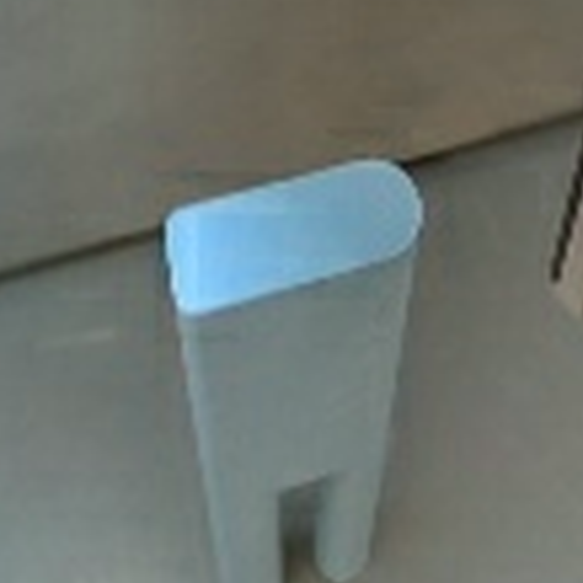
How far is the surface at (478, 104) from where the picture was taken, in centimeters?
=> 36.0 centimeters
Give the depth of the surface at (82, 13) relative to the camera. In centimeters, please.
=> 32.3 centimeters
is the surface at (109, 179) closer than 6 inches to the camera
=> no
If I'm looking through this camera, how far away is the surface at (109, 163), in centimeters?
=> 33.7 centimeters
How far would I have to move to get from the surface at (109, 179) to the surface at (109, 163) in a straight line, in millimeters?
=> 5 millimeters
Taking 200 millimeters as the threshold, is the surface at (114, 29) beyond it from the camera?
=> yes
